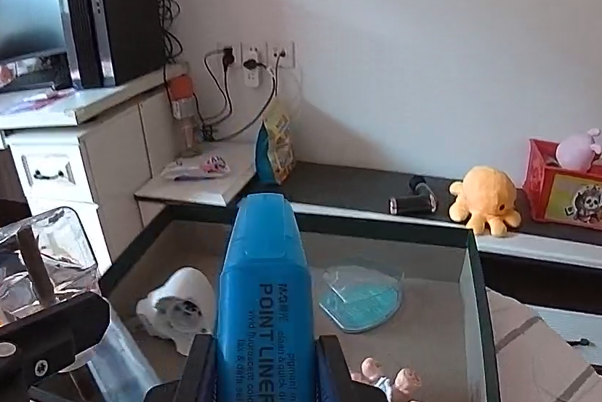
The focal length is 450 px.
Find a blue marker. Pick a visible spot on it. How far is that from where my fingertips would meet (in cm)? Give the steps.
Where the fingertips would meet: pixel (265, 362), depth ≈ 12.9 cm
Blue marker: pixel (264, 336), depth ≈ 10.6 cm
Ahead = object depth − fingertip depth = 10.6 − 12.9 = -2.3 cm
Right of the fingertips ≈ 0.0 cm
Down from the fingertips ≈ -1.3 cm
Distance = √(ahead² + right² + down²) = √((-2.3)² + 0.0² + (-1.3)²) = 2.6 cm
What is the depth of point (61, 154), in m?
1.060
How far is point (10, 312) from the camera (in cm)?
15.3
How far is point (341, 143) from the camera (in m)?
1.365
